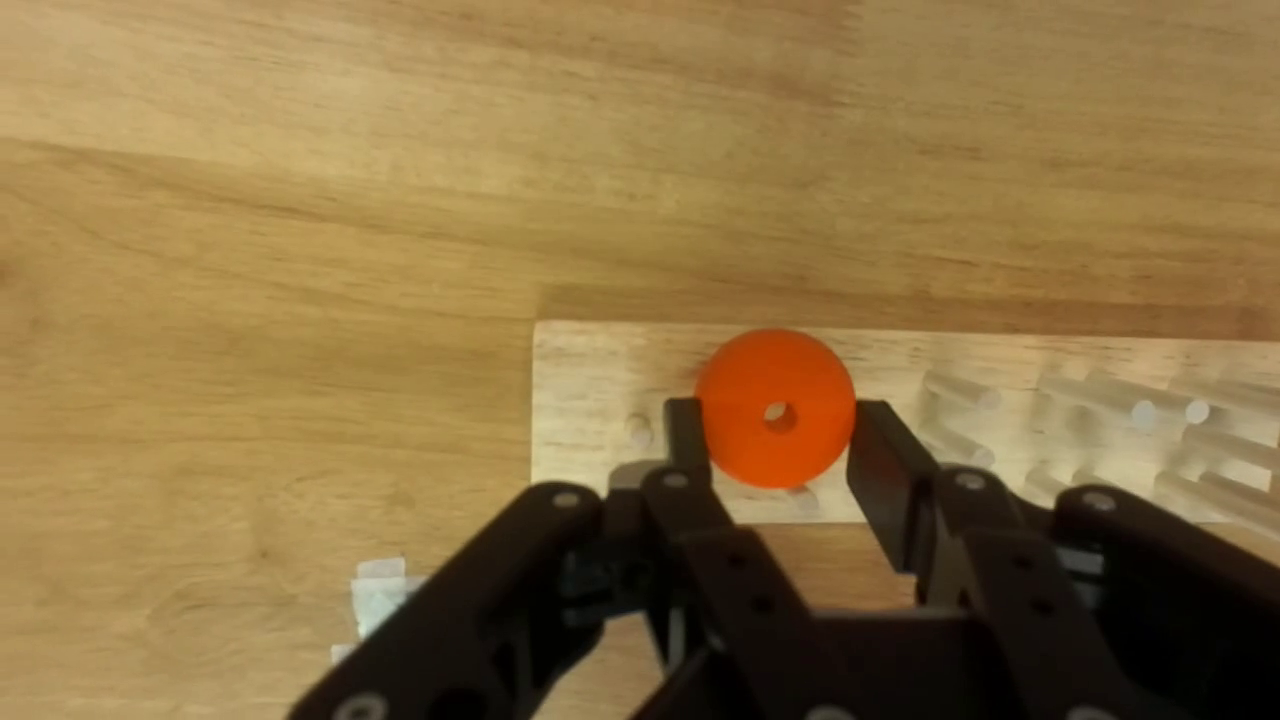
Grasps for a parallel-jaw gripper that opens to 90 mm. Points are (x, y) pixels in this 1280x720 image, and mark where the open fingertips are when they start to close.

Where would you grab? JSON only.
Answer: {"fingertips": [[1090, 441], [1097, 336]]}

